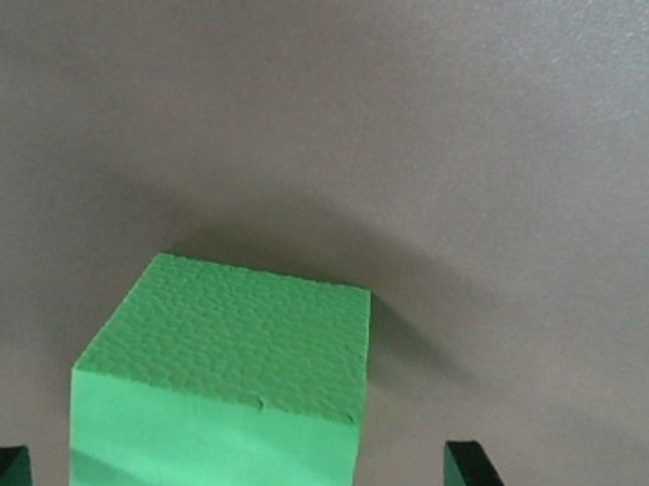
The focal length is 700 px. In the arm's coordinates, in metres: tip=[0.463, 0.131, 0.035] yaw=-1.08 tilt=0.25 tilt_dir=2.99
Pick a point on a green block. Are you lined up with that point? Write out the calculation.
Green block: at (223, 461)
Going straight down, the gripper lands at: (238, 456)
Gap right in the image ≈ 0.001 m
Gap up in the image ≈ 0.015 m
Image right, in the arm's axes = (cos(yaw), sin(yaw)) = (cos(-1.08), sin(-1.08)) = (0.471, -0.882)
Image up, in the arm's axes = (-sin(yaw), cos(yaw)) = (0.882, 0.471)
Move = gap right · image right + gap up · image up = 0.001 · (0.471, -0.882) + 0.015 · (0.882, 0.471) = (0.014, 0.006) m
New position = tip + move = (0.463, 0.131) + (0.014, 0.006) = (0.477, 0.137) m
Distance to move = √(0.014² + 0.006²) = 0.015 m
Lined up (within 0.02 m)? 0.015 < 0.02, so yes
